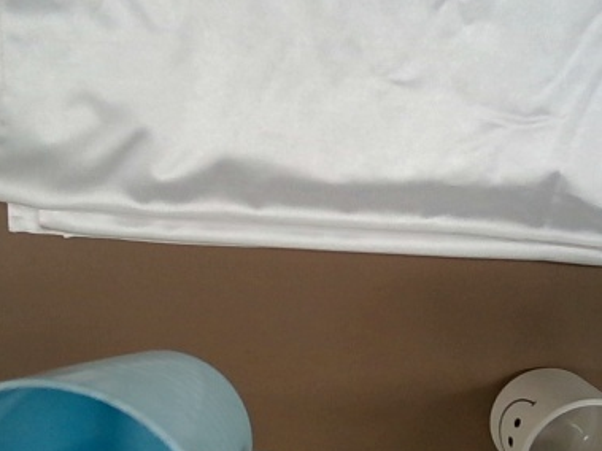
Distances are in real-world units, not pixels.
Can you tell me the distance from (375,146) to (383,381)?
0.184m

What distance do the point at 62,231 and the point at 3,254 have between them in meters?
0.055

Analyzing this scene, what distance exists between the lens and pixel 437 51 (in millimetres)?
467

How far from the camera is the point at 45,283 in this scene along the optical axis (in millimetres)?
485

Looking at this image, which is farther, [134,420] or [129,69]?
[129,69]

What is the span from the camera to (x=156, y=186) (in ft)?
1.543

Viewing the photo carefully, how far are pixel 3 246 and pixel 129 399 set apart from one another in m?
0.415

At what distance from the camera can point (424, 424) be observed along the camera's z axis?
0.489 m

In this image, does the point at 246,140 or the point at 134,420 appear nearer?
the point at 134,420

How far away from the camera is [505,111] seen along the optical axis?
0.469 meters

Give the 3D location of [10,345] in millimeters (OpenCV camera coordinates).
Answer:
(-239, 98, 490)

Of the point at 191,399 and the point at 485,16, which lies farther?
the point at 485,16

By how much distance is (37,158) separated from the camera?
47.0cm

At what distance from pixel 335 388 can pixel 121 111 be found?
0.273m

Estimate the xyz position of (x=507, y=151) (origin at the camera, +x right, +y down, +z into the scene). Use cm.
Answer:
(15.4, -5.4, 47.0)

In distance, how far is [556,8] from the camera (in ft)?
1.522

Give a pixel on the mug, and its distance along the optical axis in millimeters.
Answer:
(567,445), 481 millimeters

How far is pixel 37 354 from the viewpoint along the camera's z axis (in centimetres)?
49.0
